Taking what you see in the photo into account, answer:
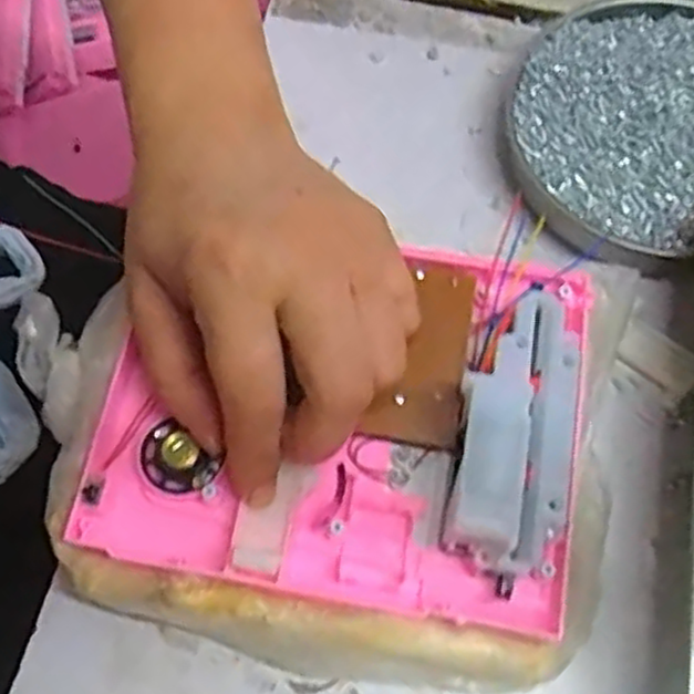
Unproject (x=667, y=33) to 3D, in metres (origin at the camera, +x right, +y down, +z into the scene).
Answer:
(0.145, -0.141, 0.386)

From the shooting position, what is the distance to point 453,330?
1.002 feet

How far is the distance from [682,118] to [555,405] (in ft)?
0.553

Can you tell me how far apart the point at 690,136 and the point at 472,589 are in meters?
0.220

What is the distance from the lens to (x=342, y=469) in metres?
0.288

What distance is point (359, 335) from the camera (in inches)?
9.80

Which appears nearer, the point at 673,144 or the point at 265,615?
the point at 265,615

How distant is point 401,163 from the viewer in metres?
0.401

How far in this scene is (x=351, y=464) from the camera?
11.34 inches

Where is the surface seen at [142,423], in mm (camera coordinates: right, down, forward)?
(-72, 27, 284)

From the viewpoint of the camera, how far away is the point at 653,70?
0.376m

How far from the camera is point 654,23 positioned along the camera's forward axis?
1.270ft

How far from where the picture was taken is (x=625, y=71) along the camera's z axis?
375mm

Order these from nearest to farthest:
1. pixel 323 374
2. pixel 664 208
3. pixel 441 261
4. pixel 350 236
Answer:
pixel 323 374 < pixel 350 236 < pixel 441 261 < pixel 664 208

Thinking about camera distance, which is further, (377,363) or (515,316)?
(515,316)

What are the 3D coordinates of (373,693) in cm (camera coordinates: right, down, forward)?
(0.9, 12.1, 28.3)

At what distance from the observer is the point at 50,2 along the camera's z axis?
83.8 centimetres

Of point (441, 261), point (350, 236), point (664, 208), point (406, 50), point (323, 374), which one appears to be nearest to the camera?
point (323, 374)

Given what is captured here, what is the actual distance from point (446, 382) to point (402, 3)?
22.4cm

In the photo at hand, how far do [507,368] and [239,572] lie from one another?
109 millimetres

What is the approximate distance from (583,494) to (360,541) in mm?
77

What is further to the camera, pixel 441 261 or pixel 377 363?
pixel 441 261

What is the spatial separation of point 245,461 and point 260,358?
35 millimetres
